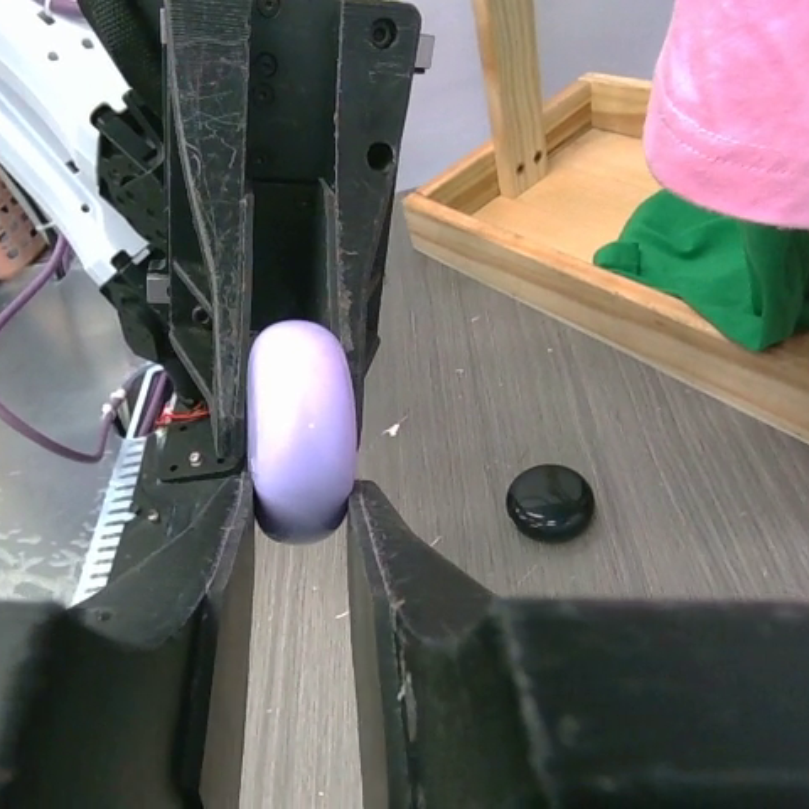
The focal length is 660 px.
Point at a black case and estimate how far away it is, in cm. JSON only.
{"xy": [550, 503], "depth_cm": 37.5}
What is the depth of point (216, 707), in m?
0.088
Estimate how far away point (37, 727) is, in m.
0.041
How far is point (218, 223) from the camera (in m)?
0.166
